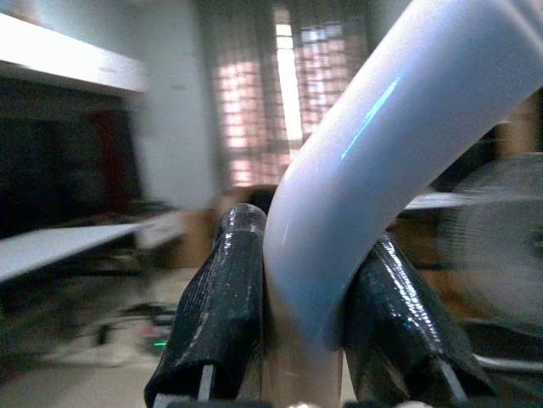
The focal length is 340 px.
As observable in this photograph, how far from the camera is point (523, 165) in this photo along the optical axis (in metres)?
0.820

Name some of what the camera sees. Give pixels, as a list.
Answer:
- white dustpan handle (382,152)

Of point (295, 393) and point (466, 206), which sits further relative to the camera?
point (466, 206)

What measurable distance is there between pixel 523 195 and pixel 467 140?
3.058ft

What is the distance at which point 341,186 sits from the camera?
60mm

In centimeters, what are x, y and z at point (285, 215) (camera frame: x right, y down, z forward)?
(0.3, 0.3, 6.6)

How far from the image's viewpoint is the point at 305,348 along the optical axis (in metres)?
0.072

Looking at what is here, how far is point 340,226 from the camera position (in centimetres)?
6.1

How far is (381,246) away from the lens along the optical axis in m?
0.067

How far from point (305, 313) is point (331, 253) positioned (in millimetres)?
14

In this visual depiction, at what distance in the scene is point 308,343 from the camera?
0.234 ft

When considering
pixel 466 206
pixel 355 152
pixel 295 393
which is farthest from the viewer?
pixel 466 206

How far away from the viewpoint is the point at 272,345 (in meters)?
0.076

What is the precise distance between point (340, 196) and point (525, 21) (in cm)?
5.7

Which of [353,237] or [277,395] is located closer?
[353,237]

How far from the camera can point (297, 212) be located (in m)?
0.064

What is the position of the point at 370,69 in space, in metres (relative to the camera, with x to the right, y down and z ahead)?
(0.018, -0.025, 0.063)

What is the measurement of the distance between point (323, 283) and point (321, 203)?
1.5 cm
